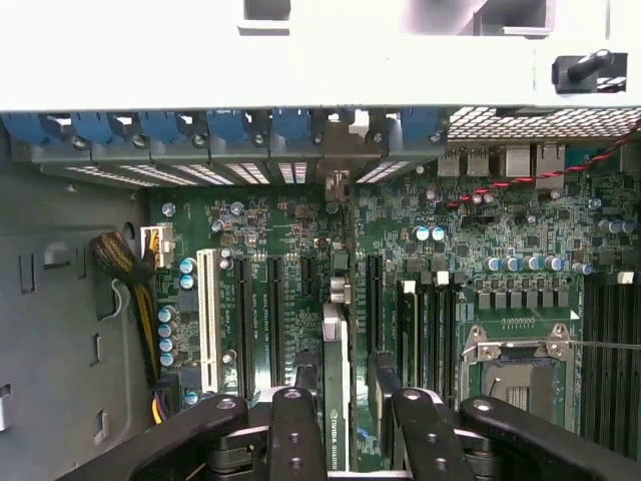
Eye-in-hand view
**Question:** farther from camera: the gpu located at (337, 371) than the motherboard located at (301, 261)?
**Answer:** no

